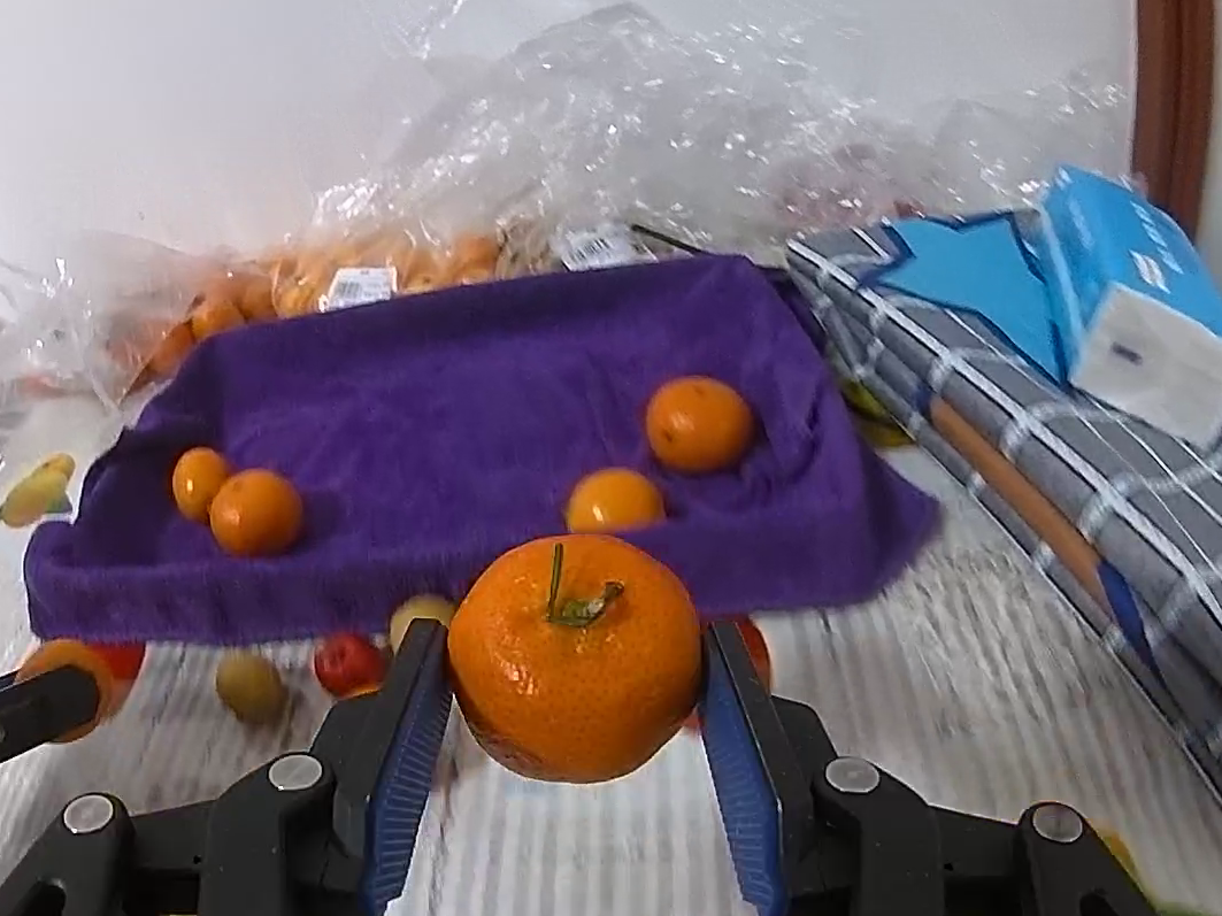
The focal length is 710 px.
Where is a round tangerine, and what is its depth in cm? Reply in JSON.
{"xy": [575, 672], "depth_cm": 9.8}
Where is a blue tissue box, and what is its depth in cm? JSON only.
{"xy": [1136, 297], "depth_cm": 21.1}
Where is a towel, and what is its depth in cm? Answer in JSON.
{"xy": [469, 392], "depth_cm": 35.7}
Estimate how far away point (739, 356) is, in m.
0.333
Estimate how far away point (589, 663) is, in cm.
9.9
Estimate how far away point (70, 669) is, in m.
0.158
